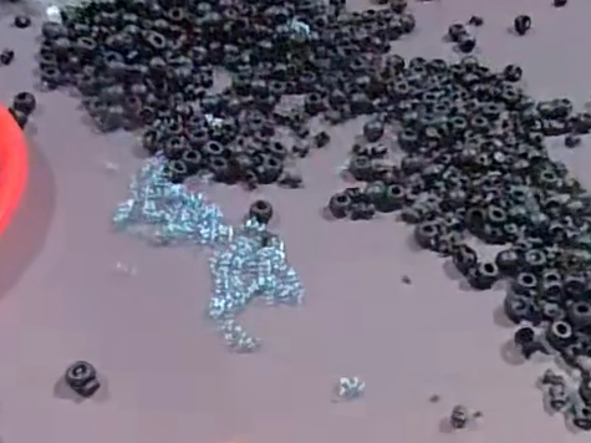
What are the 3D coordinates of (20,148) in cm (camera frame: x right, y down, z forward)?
(-18.2, -4.8, 47.3)

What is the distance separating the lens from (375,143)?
1.696 ft

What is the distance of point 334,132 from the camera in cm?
52.6

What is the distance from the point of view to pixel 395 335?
42.1cm

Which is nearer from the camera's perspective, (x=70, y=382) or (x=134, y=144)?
(x=70, y=382)

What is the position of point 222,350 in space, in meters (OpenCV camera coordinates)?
(-0.042, 0.073, 0.403)

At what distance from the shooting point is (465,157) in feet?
1.677

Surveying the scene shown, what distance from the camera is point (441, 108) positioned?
543 millimetres

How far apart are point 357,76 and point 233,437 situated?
0.304 m

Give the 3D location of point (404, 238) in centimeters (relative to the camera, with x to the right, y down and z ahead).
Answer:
(7.2, 1.1, 46.5)

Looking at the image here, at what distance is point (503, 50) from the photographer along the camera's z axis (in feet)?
2.035

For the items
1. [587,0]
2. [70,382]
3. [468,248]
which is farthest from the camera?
[587,0]

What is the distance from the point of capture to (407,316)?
1.411 feet

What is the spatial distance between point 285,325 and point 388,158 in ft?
0.516

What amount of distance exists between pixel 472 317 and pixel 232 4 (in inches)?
12.69

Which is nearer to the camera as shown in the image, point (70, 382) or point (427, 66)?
point (70, 382)

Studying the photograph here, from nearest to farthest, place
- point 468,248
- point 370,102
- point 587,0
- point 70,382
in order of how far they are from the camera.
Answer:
point 70,382
point 468,248
point 370,102
point 587,0

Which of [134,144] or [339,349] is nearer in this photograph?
[339,349]

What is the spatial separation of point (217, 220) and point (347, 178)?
0.098 m

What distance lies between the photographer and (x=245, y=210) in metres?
0.470

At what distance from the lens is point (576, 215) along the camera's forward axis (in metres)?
0.488

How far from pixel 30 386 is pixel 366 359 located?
186mm
